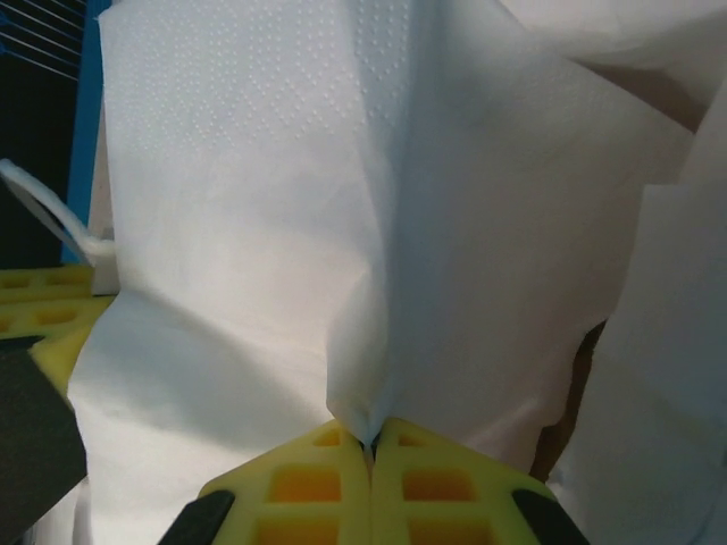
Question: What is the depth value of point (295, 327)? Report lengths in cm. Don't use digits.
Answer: Ten centimetres.

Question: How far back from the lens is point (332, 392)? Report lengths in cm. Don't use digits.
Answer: Nine centimetres.

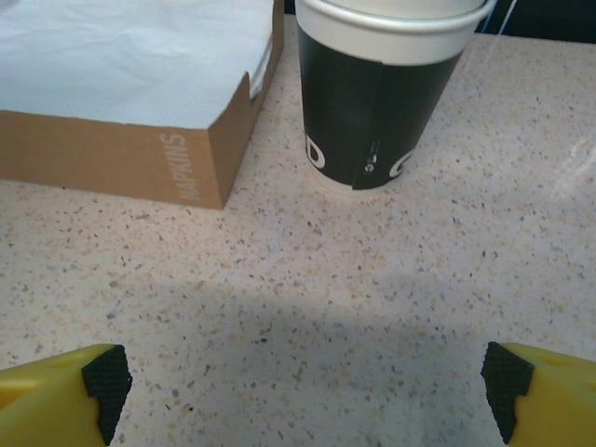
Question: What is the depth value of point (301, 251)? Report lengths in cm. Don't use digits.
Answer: Twenty centimetres.

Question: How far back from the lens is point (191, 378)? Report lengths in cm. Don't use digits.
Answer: Sixteen centimetres.

